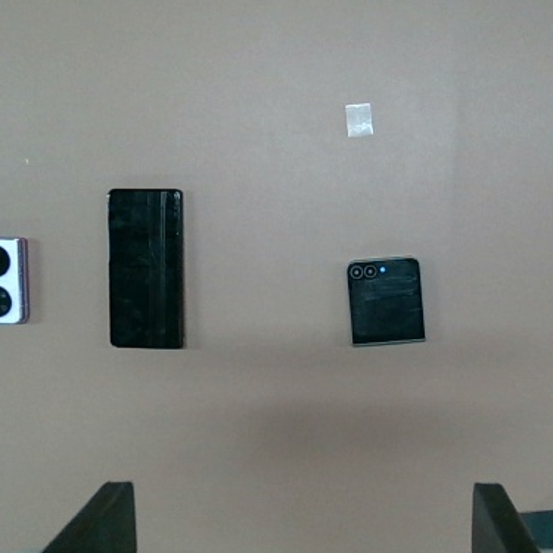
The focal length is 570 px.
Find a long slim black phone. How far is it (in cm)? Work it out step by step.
Pixel: (145, 216)
Endpoints: (145, 189), (145, 347)
Apparent size = 347 - 189 = 158 px
True size ≈ 15.6 cm
Distance = focal length * true size / apparent size = 570 * 15.6 / 158 = 56.3 cm
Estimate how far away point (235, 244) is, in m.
0.563
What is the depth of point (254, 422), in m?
0.580
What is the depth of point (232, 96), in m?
0.548
